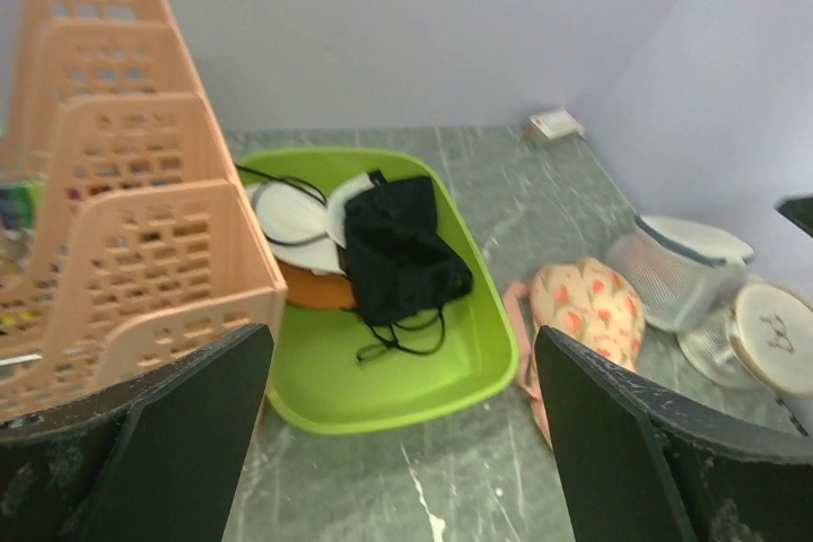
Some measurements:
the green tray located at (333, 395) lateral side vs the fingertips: left
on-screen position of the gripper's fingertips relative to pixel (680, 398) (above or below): above
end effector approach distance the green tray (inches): 5.7
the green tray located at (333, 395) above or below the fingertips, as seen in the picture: below
